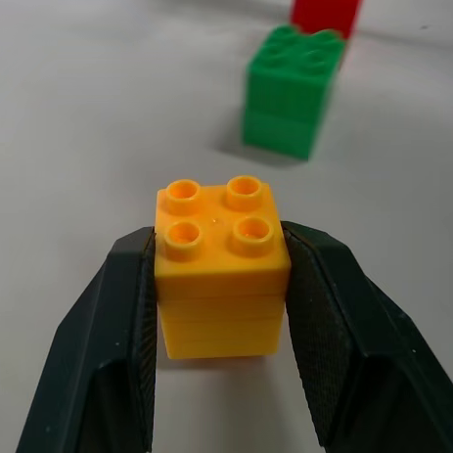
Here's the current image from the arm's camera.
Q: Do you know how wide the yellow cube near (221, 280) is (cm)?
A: 2.9 cm
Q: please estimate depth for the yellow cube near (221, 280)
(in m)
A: 0.085 m
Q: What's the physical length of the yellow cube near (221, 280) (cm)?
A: 4.5 cm
